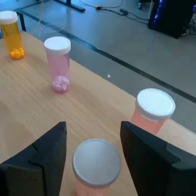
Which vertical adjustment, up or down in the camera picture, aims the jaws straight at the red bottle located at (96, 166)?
Down.

